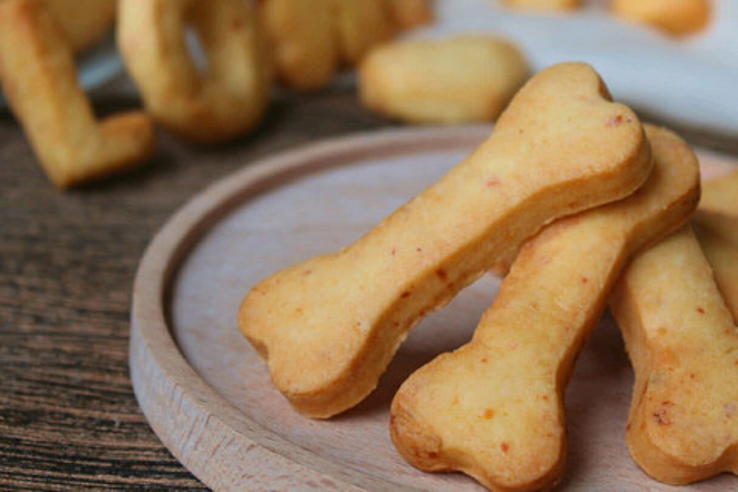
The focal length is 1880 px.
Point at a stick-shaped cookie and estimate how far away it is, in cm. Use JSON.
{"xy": [444, 240], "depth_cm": 28.5}
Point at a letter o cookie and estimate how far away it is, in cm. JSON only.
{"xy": [172, 58], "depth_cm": 38.2}
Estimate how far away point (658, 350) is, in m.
0.282
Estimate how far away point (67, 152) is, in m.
0.375
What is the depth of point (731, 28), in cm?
45.9
